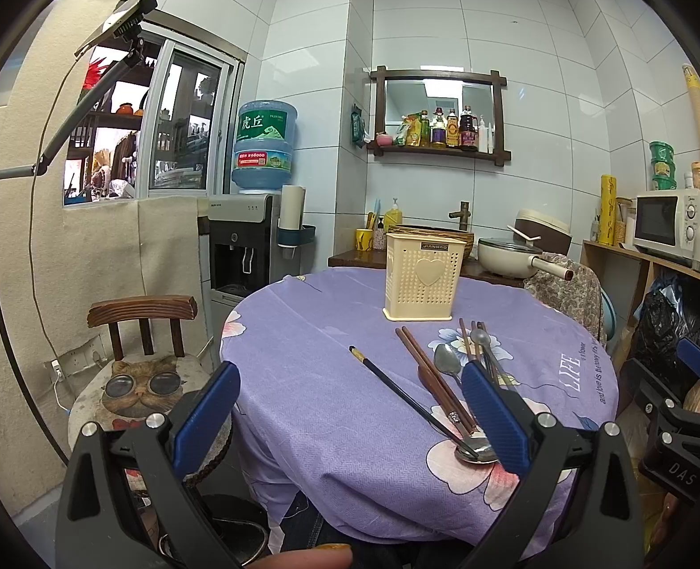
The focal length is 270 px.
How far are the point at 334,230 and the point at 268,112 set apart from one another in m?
0.574

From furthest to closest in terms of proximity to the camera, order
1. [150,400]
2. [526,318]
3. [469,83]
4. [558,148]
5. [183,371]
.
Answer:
[469,83]
[558,148]
[526,318]
[183,371]
[150,400]

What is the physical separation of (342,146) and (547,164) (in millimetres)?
1086

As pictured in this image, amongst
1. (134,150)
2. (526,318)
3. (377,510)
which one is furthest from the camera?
(134,150)

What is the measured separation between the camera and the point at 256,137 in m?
0.911

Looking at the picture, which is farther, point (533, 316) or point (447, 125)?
point (447, 125)

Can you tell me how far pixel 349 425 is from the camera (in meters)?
0.234

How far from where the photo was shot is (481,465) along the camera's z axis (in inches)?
6.92

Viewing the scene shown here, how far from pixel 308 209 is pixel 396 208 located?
0.478m

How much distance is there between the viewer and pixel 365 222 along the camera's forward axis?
150.7 cm

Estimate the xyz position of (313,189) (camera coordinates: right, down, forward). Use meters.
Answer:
(-0.159, -0.416, 1.139)

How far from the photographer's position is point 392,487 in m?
0.170

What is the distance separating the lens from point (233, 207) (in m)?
0.957

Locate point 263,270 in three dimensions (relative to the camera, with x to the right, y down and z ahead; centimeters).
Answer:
(-32.4, -5.1, 99.3)

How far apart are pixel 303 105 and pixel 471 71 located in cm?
96.8

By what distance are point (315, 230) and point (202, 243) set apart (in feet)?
1.648

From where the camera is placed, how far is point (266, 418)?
0.237 m

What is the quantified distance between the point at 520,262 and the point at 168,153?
4.799 ft

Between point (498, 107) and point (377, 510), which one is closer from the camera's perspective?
point (377, 510)

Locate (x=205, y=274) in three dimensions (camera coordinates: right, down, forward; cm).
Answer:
(-63.3, -4.5, 107.8)

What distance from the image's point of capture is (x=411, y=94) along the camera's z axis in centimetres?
123.5

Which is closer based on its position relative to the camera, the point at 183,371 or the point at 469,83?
the point at 183,371

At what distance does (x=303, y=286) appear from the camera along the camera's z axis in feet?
2.165
